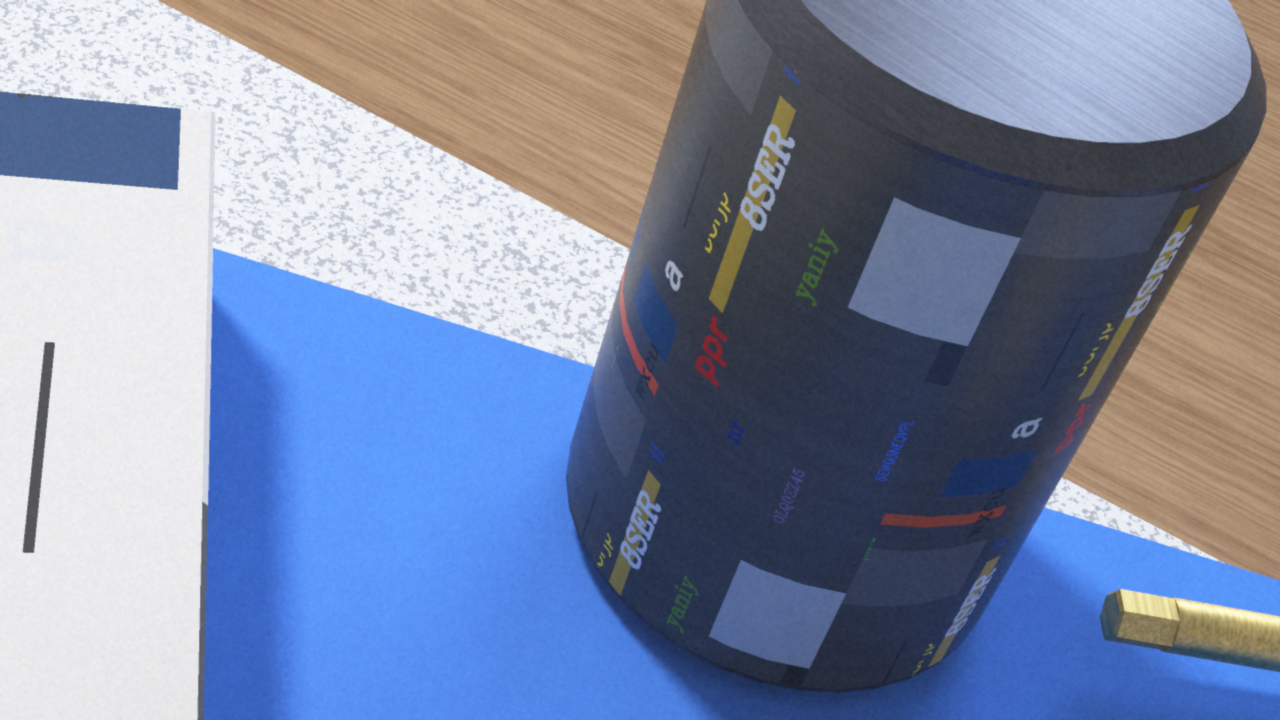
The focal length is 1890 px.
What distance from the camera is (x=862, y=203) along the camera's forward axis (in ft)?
0.755

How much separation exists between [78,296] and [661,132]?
135.1cm

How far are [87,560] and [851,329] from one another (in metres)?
0.100

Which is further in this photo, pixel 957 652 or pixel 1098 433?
pixel 1098 433

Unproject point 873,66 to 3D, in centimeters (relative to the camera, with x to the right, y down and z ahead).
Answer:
(2.8, -3.5, 22.4)

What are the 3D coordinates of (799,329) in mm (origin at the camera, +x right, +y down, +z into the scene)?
(21, -4, 246)

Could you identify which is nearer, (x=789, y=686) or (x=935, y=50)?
(x=935, y=50)

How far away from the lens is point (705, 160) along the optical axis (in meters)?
0.249

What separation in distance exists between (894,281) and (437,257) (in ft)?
0.438

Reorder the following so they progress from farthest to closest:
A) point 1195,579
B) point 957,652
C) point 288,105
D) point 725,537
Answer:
point 288,105 > point 1195,579 > point 957,652 > point 725,537

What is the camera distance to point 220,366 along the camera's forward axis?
31.6 cm

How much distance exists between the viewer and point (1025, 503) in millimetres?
274

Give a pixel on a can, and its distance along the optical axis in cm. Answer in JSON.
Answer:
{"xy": [888, 309], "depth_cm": 23.8}

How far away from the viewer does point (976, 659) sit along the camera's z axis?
309 mm

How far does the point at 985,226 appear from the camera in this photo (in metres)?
0.227

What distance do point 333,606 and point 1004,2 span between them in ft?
0.435

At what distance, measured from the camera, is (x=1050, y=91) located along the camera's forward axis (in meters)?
0.229

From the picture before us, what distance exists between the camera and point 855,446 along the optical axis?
25.4cm
